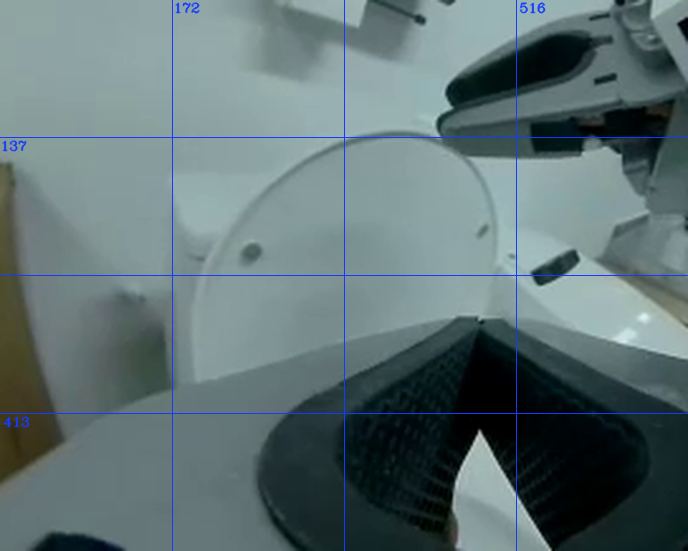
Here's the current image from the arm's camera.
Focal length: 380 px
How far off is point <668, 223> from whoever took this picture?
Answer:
About 228.3 centimetres.
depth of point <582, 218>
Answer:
The camera is 137.8 centimetres from point <582, 218>.
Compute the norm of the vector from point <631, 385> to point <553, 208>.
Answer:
I get 129.1 centimetres.
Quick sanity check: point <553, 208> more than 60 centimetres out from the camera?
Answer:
yes
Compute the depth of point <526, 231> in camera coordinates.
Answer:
99.4 centimetres.
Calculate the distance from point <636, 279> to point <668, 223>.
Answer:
Around 127.7 centimetres, point to point.
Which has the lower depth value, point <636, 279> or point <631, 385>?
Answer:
Point <631, 385> sits closer.
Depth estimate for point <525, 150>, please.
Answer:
Depth: 16.8 centimetres.
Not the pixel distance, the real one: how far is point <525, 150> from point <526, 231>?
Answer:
~92.6 centimetres
